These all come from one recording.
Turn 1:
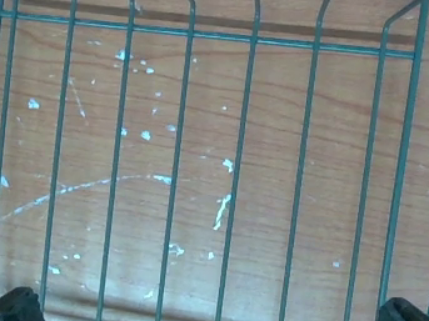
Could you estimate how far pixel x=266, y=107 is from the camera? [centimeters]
Maybe 24.8 cm.

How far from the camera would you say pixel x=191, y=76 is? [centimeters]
25.0 cm from the camera.

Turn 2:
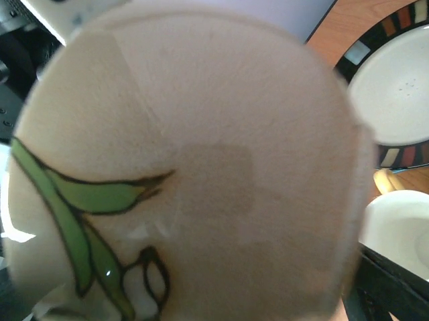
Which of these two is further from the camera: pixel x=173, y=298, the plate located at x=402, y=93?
The plate located at x=402, y=93, by depth.

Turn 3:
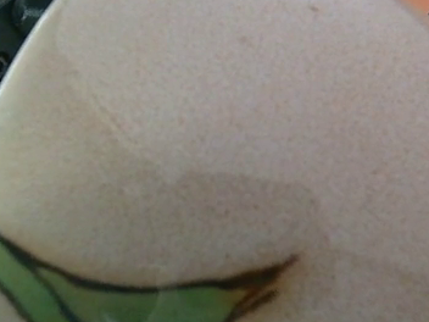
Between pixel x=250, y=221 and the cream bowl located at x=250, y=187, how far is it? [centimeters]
0.4 cm or so.

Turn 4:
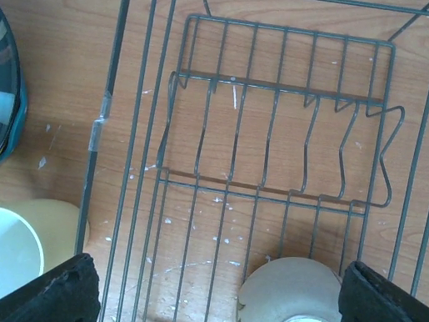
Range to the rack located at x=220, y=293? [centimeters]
Roughly 33.8 cm from the viewpoint.

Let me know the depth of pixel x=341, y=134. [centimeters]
I'd say 32.4 cm.

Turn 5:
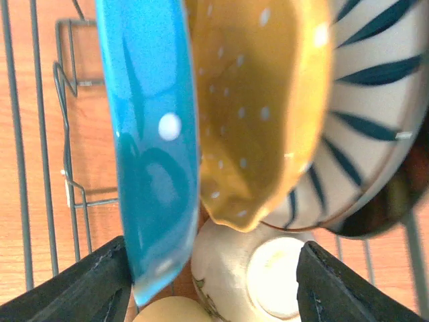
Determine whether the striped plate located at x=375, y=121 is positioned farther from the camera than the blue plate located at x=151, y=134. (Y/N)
Y

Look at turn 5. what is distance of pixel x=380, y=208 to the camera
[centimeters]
It's 12.4 cm away.

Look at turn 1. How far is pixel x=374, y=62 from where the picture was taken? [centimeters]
It's roughly 24.0 cm from the lens.

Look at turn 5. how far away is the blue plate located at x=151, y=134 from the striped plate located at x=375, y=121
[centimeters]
It's about 9.9 cm.

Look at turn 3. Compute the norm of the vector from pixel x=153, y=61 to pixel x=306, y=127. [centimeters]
Close to 2.1 cm.

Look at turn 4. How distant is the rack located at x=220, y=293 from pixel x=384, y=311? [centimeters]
About 29.0 cm apart.

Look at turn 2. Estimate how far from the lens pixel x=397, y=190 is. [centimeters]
It's 25.9 cm away.

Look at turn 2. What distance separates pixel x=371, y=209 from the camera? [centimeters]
It's 26.2 cm away.

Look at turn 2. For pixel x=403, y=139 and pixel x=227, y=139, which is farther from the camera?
I'd go with pixel x=403, y=139.

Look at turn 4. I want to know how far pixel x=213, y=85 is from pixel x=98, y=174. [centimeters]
Roughly 15.2 cm.

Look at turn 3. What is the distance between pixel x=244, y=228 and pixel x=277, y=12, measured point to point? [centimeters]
About 3.0 cm.

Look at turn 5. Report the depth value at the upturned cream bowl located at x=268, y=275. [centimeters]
It's roughly 18.6 cm from the lens.

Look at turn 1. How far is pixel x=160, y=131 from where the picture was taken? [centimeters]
25.6 cm or so.

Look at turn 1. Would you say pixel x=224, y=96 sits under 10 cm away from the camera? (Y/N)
N

